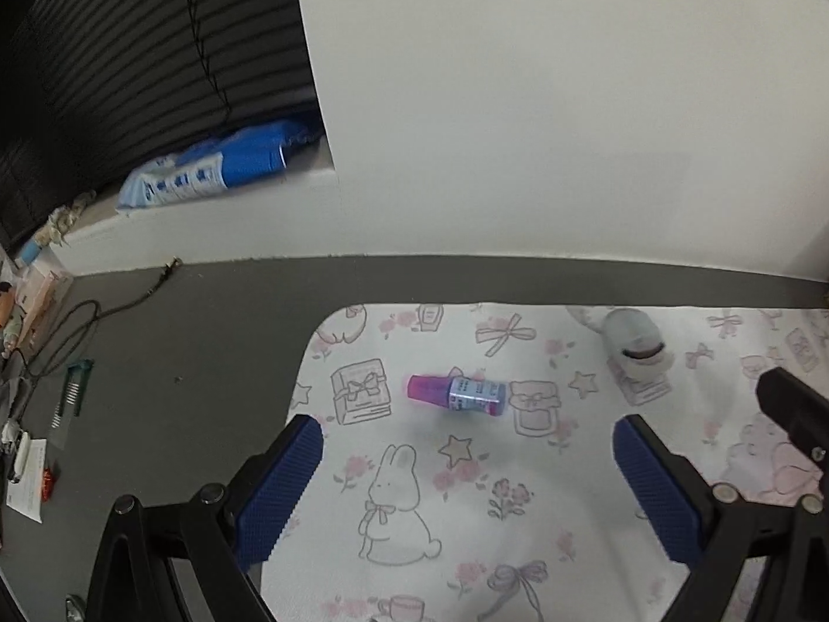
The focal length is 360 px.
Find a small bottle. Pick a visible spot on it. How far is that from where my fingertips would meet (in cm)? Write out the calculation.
Where the fingertips would meet: at (467, 407), depth: about 13.1 cm
Small bottle: at (454, 392), depth: about 20.0 cm
Forward = object depth - fingertip depth = 20.0 - 13.1 = 6.9 cm
Right of the fingertips: about -0.7 cm
Down from the fingertips: about 1.0 cm
Distance = sqrt(forward^2 + right^2 + down^2) = sqrt(6.9^2 + (-0.7)^2 + 1.0^2) = 7.0 cm
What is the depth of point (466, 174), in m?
0.233
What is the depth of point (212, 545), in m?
0.047
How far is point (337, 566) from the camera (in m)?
0.154
